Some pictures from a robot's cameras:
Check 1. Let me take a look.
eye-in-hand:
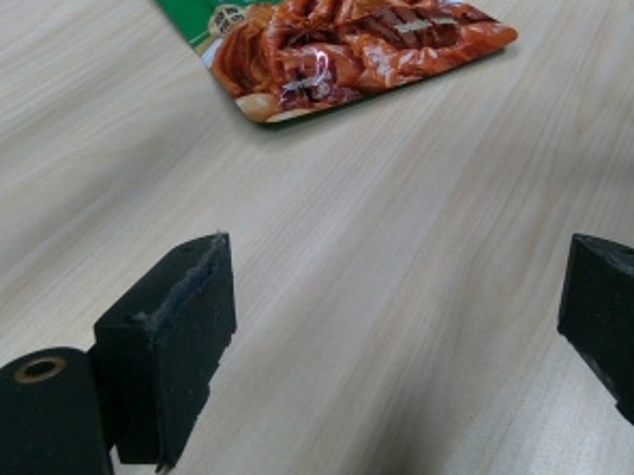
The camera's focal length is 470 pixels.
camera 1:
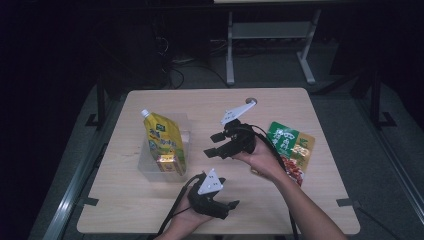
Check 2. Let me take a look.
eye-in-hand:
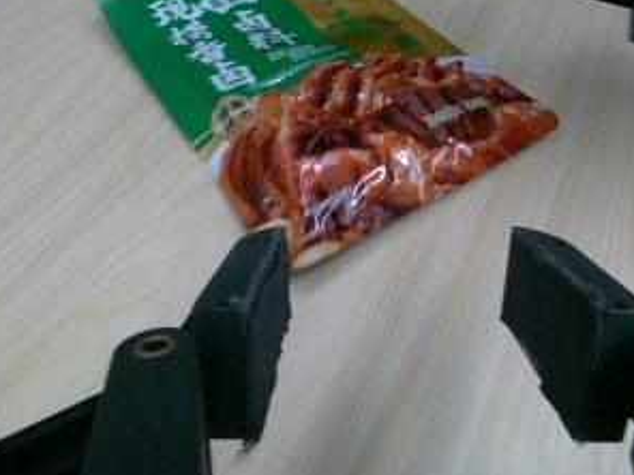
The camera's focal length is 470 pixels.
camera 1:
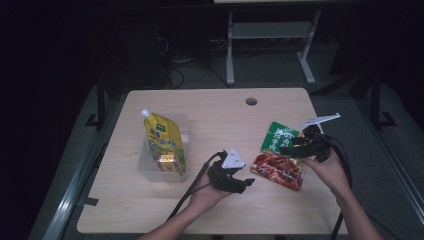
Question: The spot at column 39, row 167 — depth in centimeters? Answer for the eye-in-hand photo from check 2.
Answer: The depth is 22.7 centimetres.

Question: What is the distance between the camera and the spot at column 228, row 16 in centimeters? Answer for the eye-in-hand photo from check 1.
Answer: It's roughly 25.8 centimetres from the lens.

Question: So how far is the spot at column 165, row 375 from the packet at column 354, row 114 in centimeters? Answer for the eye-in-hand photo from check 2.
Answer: Estimated: 18.3 centimetres.

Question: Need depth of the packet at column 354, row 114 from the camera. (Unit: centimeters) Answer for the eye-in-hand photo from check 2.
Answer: 22.4 centimetres, roughly.

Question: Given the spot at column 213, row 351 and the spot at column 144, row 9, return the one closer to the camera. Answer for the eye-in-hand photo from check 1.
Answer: The spot at column 213, row 351, by the look of it.

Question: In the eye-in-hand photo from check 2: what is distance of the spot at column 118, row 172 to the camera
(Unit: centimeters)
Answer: Its depth is about 22.3 centimetres.

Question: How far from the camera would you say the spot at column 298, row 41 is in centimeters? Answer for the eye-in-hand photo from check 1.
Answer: Close to 23.9 centimetres.

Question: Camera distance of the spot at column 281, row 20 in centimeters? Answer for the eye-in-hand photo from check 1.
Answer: Approximately 25.5 centimetres.

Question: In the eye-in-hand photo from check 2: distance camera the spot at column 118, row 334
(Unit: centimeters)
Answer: I'd estimate 17.8 centimetres.

